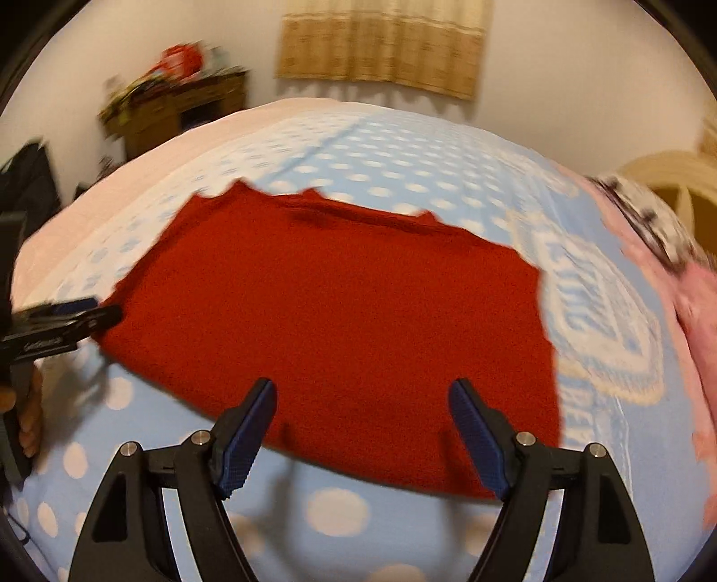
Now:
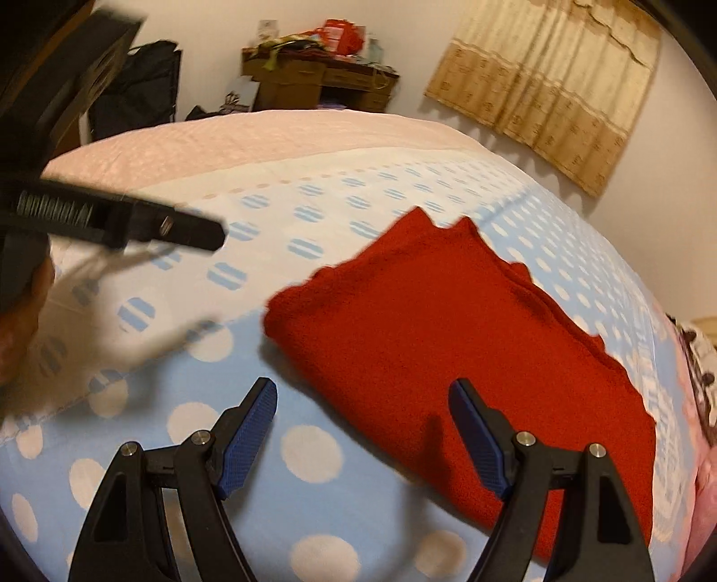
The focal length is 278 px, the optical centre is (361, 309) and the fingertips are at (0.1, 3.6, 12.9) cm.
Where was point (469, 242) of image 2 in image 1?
[244, 198]
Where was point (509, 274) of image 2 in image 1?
[284, 203]
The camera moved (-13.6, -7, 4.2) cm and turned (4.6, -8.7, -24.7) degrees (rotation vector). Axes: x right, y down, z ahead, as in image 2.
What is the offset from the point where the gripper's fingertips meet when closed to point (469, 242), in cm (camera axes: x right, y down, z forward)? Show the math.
In image 1: (244, 198)
Lens distortion: too large to triangulate
Depth: about 26.0 cm
Right of the camera: about 11.0 cm
Down from the camera: about -6.7 cm
Offset = (right, down, depth) - fingertips = (11.0, -6.7, 26.0) - (0.1, 3.6, 12.9) = (10.9, -10.3, 13.1) cm
If I closed now, would that point be between the fingertips? no
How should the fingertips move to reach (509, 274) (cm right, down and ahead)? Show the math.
In image 1: (284, 203)
Lens distortion: too large to triangulate
Depth: about 25.3 cm
Right of the camera: about 15.2 cm
Down from the camera: about -3.6 cm
Offset = (right, down, depth) - fingertips = (15.2, -3.6, 25.3) - (0.1, 3.6, 12.9) = (15.1, -7.2, 12.4) cm
If I closed now, would that point be between the fingertips? no
